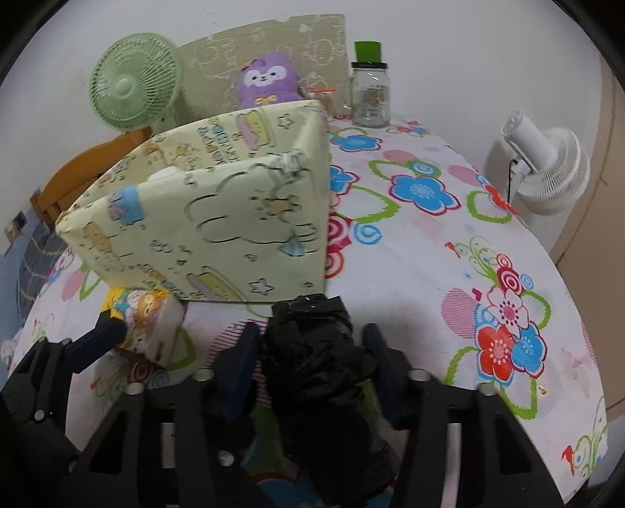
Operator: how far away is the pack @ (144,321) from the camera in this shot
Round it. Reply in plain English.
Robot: About 13 cm.
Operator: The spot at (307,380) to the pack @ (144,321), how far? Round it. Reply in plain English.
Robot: My estimate is 11 cm.
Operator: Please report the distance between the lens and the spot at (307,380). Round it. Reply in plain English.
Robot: It's 9 cm away.
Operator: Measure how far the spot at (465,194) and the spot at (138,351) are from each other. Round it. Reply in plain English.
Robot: 33 cm or so.
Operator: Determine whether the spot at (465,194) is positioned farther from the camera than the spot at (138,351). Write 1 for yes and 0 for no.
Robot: 1
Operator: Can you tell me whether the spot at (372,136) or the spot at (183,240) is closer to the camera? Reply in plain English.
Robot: The spot at (183,240) is in front.
